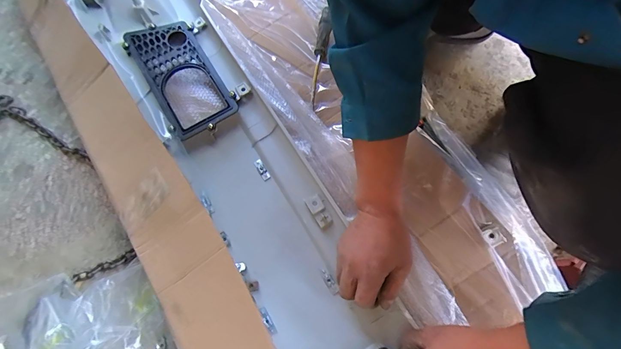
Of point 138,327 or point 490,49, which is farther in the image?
point 490,49

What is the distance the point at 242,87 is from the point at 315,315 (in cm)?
41.8

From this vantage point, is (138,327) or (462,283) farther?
(138,327)

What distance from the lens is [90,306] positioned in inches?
19.33

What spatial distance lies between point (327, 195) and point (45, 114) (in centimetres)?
60.9

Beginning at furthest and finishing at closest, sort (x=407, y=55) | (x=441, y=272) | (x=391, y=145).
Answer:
1. (x=441, y=272)
2. (x=391, y=145)
3. (x=407, y=55)

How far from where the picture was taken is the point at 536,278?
1.296 ft

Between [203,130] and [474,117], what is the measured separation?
0.526 metres

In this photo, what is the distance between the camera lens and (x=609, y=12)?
0.570 feet

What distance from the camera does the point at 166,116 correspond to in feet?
1.837

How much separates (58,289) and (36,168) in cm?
25.5

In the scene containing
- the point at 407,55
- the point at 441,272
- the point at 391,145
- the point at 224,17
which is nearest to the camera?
the point at 407,55

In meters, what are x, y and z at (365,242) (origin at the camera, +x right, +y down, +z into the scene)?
(0.073, 0.092, 0.412)

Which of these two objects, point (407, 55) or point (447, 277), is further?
point (447, 277)

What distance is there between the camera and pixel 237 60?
1.958 ft

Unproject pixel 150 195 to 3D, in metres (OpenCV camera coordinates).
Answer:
(-0.226, 0.029, 0.435)

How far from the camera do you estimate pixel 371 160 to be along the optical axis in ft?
1.318

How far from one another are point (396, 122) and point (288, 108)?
0.256 m

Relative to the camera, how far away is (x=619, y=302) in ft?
0.810

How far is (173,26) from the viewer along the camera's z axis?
1.993 feet

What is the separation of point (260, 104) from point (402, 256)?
0.372 m

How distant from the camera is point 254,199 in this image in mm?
537

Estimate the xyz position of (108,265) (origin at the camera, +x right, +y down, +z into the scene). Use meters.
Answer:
(-0.349, 0.156, 0.530)
